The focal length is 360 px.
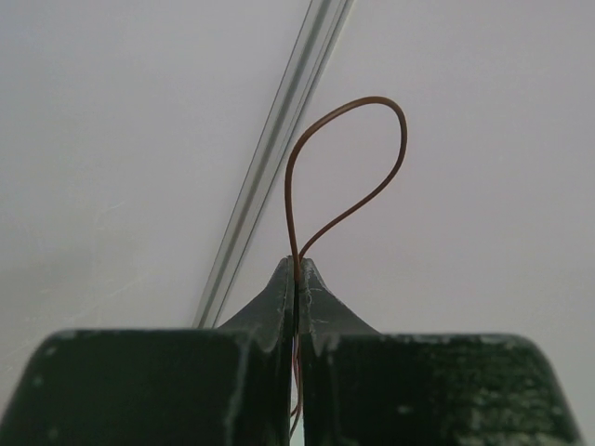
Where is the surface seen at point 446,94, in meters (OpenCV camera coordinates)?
(0.150, -0.136, 0.372)

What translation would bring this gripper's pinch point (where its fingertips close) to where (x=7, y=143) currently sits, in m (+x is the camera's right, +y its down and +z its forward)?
(-0.139, -0.057, 0.024)

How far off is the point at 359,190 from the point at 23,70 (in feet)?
1.10

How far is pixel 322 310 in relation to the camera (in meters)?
0.09

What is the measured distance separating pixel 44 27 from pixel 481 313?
465 millimetres

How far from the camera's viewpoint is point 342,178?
0.44 meters

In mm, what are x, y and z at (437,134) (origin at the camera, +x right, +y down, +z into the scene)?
(146, -98, 386)

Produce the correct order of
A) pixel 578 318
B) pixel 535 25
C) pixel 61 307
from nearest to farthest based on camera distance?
1. pixel 61 307
2. pixel 535 25
3. pixel 578 318

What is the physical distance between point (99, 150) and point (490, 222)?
0.38 meters

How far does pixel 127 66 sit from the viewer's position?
21.1 cm

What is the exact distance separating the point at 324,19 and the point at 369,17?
0.158 feet

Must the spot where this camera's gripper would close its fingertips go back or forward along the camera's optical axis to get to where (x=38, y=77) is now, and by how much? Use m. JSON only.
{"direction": "forward", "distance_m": 0.021}

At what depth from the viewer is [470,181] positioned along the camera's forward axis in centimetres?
38.8

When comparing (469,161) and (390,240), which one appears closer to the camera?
(469,161)

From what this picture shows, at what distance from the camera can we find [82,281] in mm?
276

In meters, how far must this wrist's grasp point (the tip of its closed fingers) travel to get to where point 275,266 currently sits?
0.37

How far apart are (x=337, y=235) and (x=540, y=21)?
29.6 centimetres

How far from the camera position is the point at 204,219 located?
413 millimetres

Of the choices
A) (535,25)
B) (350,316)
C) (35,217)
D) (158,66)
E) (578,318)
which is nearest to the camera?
(350,316)

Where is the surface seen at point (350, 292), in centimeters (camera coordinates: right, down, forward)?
(6.6, 8.8, 48.4)

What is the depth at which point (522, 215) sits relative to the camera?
37.9 centimetres

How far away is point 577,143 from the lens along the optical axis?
34.4 cm

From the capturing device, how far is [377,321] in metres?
0.48

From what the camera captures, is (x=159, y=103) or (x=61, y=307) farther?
(x=61, y=307)

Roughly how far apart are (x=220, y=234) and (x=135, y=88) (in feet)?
0.91

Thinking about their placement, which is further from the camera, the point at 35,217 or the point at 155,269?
the point at 155,269

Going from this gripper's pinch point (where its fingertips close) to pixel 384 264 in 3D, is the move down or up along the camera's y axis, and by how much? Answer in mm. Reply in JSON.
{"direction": "down", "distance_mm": 30}
